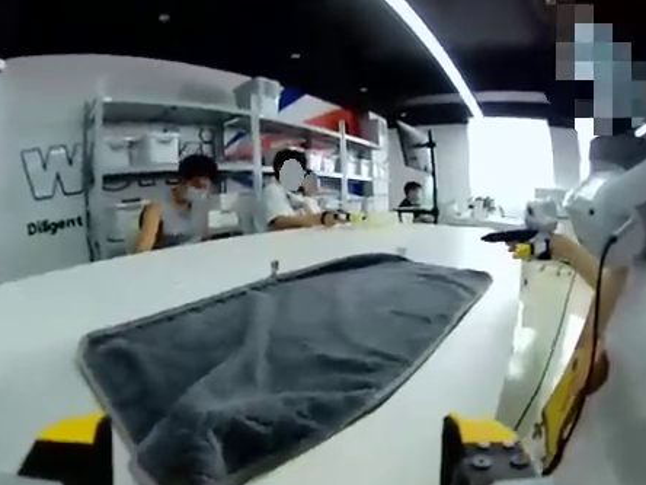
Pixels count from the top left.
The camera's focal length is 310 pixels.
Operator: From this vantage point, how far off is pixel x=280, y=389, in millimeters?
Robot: Approx. 231 mm.
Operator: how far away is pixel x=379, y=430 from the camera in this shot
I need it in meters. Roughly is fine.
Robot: Approx. 0.19 m.
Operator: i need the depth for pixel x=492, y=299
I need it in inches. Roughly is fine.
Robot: Approx. 19 in.
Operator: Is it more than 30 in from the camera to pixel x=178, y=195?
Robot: Yes.
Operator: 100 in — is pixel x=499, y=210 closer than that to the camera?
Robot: No.
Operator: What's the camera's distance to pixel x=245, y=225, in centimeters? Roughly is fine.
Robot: Approx. 234 cm.
